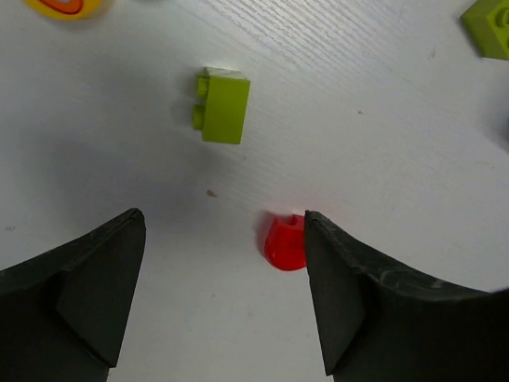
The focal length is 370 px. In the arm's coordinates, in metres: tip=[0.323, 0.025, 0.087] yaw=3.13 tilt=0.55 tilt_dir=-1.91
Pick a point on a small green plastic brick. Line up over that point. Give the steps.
Small green plastic brick: pixel (502, 22)
Going straight down, the gripper lands at: (204, 163)
Gap right in the image ≈ 0.154 m
Gap up in the image ≈ 0.076 m
Image right, in the arm's axes = (cos(yaw), sin(yaw)) = (cos(3.13), sin(3.13)) = (-1.000, 0.012)
Image up, in the arm's axes = (-sin(yaw), cos(yaw)) = (-0.012, -1.000)
Move = gap right · image right + gap up · image up = 0.154 · (-1.000, 0.012) + 0.076 · (-0.012, -1.000) = (-0.155, -0.074) m
Goal = tip + move = (0.323, 0.025) + (-0.155, -0.074) = (0.168, -0.049) m
Length of the move = √((-0.155)² + (-0.074)²) = 0.172 m
Lined up already (within 0.02 m)? 0.172 ≥ 0.02, so no
